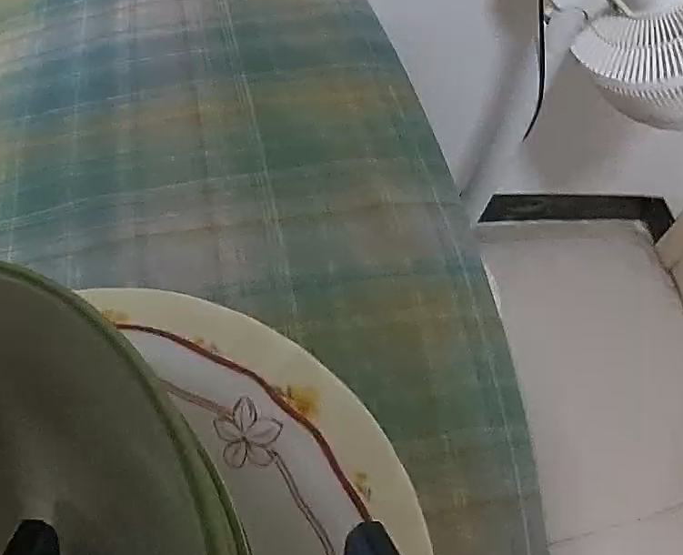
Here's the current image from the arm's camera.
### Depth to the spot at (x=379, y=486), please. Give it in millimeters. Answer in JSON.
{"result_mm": 148}

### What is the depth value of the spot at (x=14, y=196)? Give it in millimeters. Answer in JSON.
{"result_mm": 241}

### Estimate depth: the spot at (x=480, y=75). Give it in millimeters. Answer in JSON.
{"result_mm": 792}

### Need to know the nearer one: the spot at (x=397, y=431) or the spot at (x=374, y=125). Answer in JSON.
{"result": "spot at (x=397, y=431)"}

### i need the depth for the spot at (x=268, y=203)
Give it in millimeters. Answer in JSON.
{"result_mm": 246}

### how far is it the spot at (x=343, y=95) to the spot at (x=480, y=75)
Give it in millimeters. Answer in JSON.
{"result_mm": 589}

